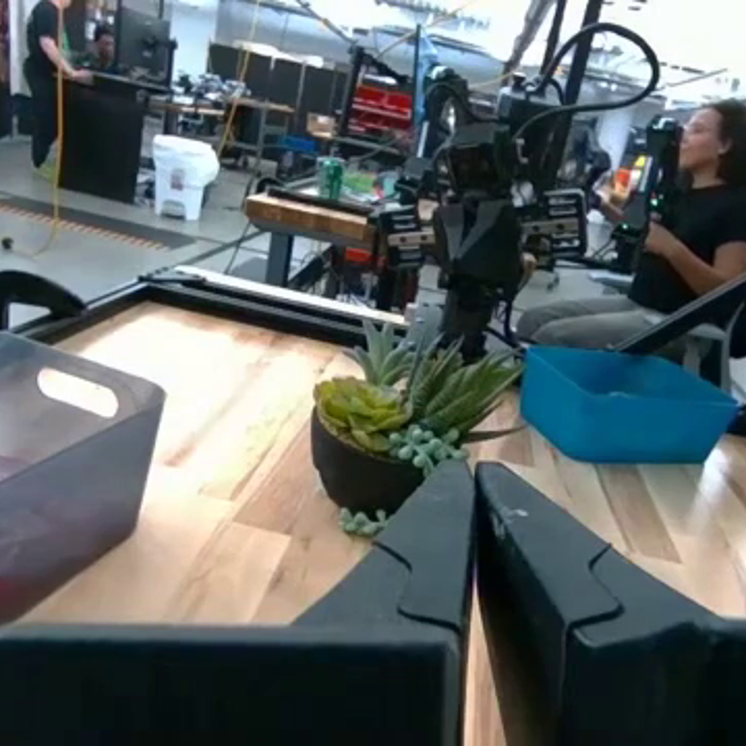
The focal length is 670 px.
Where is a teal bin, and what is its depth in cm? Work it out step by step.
Position in the image: (622, 407)
Edge pixels: (523, 400), (732, 416)
Apparent span = sqrt((732 - 523)**2 + (416 - 400)**2) = 210 px
Physical span ~ 19.3 cm
Depth = focal length * physical span / apparent span = 670 * 19.3 / 210 = 61.6 cm
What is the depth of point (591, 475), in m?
0.579
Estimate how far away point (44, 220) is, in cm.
444.7
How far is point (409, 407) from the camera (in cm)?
43.7
